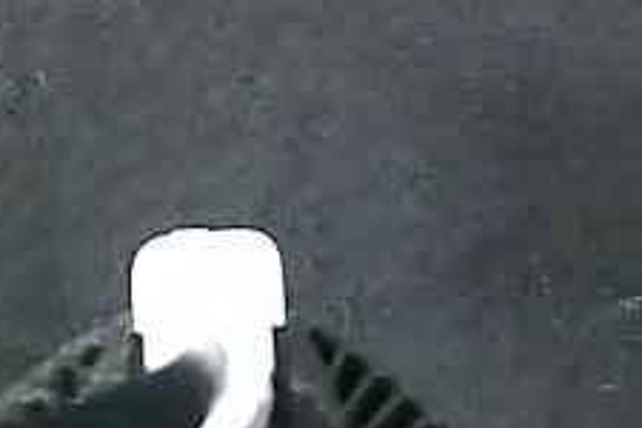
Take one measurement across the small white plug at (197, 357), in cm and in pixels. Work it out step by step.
Actual span ≈ 1.3 cm
Edge pixels: (143, 362), (274, 352)
Apparent span = sqrt((274 - 143)^2 + (362 - 352)^2) = 131 px
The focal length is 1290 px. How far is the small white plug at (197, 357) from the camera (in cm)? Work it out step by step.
Depth = focal length * actual span / apparent span = 1290 * 1.3 / 131 = 12.8 cm
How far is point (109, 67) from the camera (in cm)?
19.7
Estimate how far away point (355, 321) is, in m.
0.186
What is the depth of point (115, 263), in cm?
19.3
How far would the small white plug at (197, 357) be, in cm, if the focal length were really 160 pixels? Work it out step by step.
Depth = focal length * actual span / apparent span = 160 * 1.3 / 131 = 1.6 cm
